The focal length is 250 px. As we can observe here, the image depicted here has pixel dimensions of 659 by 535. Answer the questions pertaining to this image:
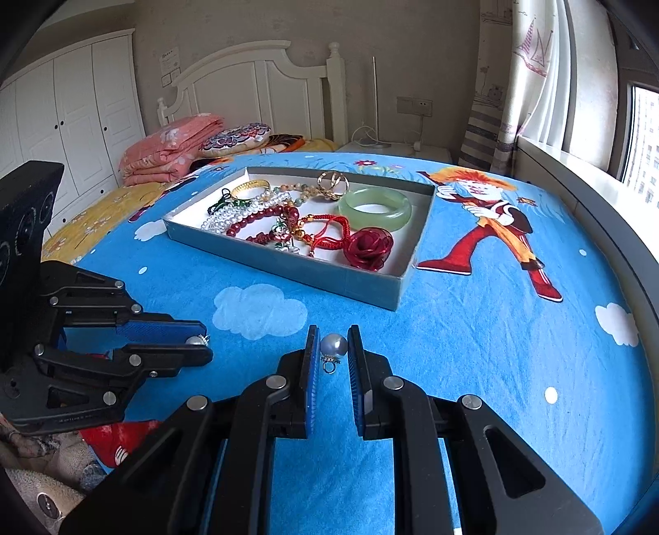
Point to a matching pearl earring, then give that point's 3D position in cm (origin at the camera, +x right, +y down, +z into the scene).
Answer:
[333,345], at (0.1, 3.5, 11.8)

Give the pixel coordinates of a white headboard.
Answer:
[247,94]

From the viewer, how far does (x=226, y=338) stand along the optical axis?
0.17m

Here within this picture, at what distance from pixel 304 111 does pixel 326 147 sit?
299 mm

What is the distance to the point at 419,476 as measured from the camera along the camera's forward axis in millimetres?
42

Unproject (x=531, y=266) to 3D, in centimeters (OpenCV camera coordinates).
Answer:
(20.2, -0.6, 19.7)

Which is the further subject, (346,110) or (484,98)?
(346,110)

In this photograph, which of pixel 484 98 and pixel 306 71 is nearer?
pixel 484 98

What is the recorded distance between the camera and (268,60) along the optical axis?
3.297 ft

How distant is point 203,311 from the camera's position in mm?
188

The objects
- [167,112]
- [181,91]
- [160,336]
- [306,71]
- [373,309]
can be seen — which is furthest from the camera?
[167,112]

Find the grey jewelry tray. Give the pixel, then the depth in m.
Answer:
(309,273), 0.190 m

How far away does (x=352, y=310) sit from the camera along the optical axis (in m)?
0.18

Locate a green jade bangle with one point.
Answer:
[375, 208]

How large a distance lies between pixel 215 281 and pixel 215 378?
0.10 m

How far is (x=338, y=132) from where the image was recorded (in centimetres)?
118.6

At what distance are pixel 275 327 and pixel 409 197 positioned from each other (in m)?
0.21

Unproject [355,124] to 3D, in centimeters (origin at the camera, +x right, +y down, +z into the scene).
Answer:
(12.2, -76.5, 115.0)

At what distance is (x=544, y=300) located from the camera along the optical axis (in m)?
0.16

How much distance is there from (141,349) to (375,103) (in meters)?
1.31

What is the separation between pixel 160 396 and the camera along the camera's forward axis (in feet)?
0.43
